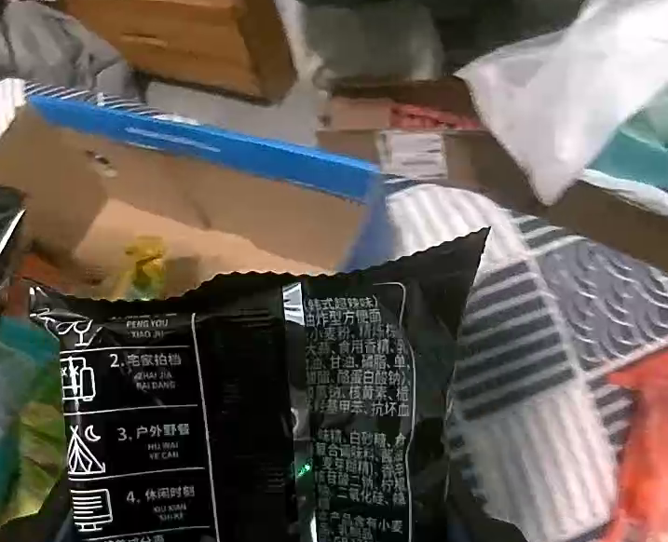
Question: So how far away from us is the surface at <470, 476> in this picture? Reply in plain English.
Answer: Roughly 26.3 cm from the viewpoint.

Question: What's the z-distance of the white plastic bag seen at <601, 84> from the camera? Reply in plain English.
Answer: Maybe 35.8 cm.

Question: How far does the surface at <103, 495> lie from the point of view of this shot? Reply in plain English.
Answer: 8.4 cm.

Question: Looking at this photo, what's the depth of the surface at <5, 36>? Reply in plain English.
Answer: Somewhere near 72.0 cm.

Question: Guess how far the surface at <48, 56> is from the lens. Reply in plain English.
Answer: That's 75.9 cm.

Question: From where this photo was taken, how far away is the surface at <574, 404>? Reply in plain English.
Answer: Somewhere near 27.7 cm.

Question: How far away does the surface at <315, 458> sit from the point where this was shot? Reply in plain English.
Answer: That's 9.4 cm.

